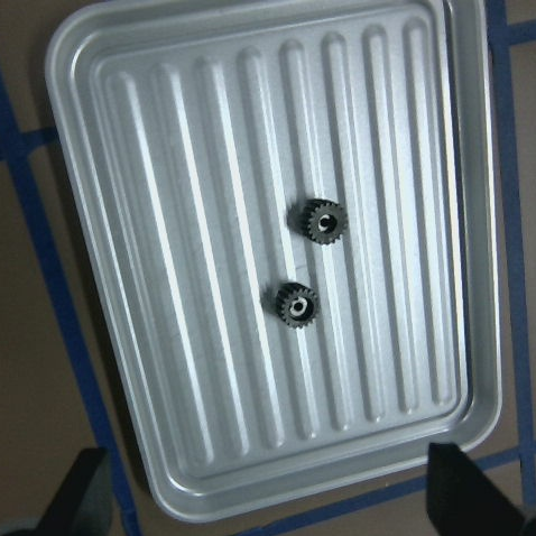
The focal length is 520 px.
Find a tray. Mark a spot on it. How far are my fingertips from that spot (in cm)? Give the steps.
Where the fingertips would meet: pixel (264, 456), depth ≈ 16.0 cm
Tray: pixel (157, 279), depth ≈ 26.2 cm
Forward = object depth - fingertip depth = 26.2 - 16.0 = 10.2 cm
Right of the fingertips ≈ -4.6 cm
Down from the fingertips ≈ -5.2 cm
Total distance = sqrt(forward^2 + right^2 + down^2) = sqrt(10.2^2 + (-4.6)^2 + (-5.2)^2) = 12.3 cm
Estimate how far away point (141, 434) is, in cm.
27.1
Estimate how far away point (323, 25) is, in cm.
24.4
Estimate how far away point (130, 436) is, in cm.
28.2
